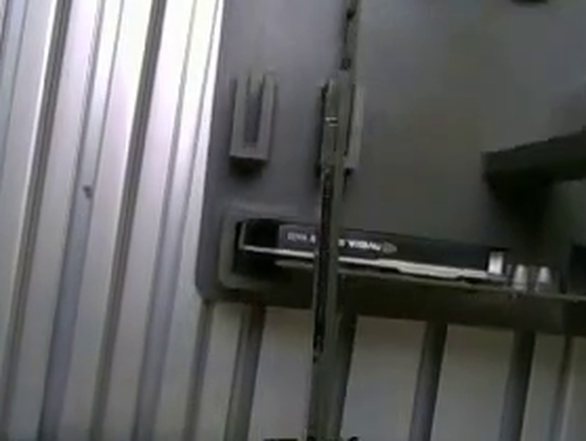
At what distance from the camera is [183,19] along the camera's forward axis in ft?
1.156

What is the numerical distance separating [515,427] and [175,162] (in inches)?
7.33

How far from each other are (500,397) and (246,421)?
111 mm

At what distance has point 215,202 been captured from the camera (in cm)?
34.4

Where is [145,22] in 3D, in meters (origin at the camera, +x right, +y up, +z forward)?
(-0.063, 0.085, 0.351)

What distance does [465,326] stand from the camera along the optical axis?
14.28 inches

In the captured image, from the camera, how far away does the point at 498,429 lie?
36.2 centimetres

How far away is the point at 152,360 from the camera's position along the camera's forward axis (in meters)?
0.348

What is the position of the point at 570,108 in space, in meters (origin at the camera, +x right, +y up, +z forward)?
(0.117, 0.048, 0.358)

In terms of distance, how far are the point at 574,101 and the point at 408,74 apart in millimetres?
72

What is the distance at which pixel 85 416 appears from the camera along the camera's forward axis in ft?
1.129

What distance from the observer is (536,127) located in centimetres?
35.6

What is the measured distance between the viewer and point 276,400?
354mm

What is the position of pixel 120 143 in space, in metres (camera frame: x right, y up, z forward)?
(-0.073, 0.032, 0.348)

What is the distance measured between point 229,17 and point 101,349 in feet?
0.492

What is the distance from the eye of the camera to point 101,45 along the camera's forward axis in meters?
0.349

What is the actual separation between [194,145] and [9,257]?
9.1 centimetres

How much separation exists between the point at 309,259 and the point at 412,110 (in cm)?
10.5
